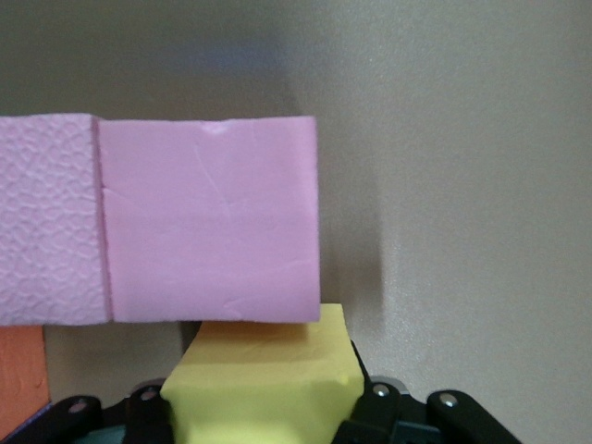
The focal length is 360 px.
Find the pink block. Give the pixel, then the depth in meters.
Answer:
(208, 227), 0.103 meters

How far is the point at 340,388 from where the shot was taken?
0.352 ft

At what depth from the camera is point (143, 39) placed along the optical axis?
0.157 m

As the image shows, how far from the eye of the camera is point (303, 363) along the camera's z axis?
116 millimetres

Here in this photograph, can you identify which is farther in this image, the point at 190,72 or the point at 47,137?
the point at 190,72

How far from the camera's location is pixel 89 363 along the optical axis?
171mm

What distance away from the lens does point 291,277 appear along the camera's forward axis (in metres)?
0.104

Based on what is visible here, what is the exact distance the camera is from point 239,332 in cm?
13.7

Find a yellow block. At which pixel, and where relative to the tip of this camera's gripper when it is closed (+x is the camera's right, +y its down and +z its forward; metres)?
(264, 393), offset (0.001, -0.009, -0.057)

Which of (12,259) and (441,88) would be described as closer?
(12,259)

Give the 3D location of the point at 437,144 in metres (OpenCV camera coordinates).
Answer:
(0.062, -0.035, 0.159)

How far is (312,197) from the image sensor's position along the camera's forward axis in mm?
102

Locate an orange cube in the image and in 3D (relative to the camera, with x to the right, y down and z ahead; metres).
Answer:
[20,379], at (-0.124, 0.070, 0.158)

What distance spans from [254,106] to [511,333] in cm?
15.8

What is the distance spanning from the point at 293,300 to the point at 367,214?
7.2 cm

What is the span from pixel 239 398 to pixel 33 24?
180 mm

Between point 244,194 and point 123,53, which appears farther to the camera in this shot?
point 123,53

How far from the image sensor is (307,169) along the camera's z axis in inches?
3.99

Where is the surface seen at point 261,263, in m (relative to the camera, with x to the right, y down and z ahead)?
(-0.011, 0.011, 0.104)

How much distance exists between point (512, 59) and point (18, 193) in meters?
0.192
